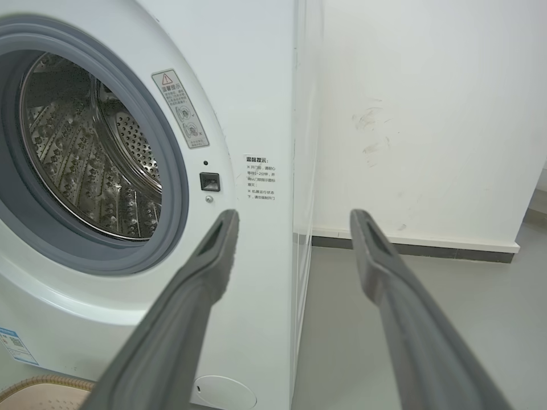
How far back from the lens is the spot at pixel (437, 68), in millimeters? 730
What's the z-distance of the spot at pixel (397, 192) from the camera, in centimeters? 89.6
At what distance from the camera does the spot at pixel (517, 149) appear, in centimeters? 76.8
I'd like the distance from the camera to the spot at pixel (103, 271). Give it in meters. 0.443
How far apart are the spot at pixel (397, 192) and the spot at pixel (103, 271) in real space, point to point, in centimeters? 81.7
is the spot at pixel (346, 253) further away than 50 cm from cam Yes
